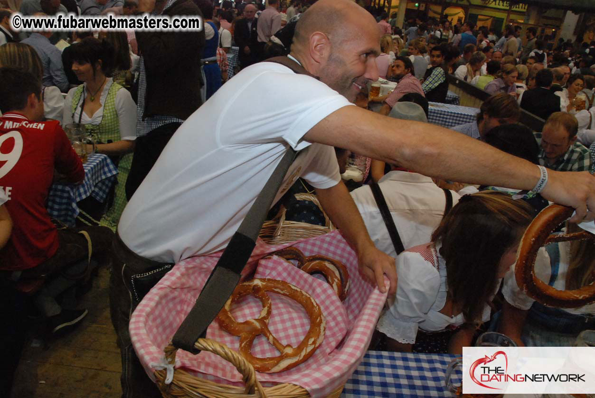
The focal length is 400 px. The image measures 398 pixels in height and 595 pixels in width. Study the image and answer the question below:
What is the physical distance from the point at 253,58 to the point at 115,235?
8098 millimetres

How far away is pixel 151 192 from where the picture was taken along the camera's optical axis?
126 cm

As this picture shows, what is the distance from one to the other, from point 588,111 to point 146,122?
517 cm

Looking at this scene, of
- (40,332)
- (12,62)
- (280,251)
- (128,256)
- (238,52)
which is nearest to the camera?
(128,256)

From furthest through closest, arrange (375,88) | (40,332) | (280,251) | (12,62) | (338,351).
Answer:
(375,88) → (12,62) → (40,332) → (280,251) → (338,351)

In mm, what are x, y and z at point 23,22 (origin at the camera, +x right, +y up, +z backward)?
(-3860, 2496, -5625)

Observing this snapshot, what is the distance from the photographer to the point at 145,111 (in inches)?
125

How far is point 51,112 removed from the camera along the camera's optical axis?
3.63 m

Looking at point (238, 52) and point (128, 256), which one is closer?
point (128, 256)

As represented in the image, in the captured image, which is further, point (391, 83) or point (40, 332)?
point (391, 83)

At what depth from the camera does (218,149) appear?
111cm

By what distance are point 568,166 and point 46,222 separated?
4.04m

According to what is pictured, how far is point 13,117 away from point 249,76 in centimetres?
204

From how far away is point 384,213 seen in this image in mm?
2104

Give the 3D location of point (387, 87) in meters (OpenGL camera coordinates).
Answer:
(1.24, 1.53, -5.50)

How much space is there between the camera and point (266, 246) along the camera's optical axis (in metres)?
1.50

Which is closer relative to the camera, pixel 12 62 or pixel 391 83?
pixel 12 62

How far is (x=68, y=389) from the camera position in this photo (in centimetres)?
230

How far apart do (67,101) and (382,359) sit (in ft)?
11.0

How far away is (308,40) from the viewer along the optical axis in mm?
1258

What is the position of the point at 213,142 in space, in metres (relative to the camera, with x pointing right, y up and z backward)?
(-0.23, 0.16, -1.11)

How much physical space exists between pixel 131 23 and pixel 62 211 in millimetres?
1746

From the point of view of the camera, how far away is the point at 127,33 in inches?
235
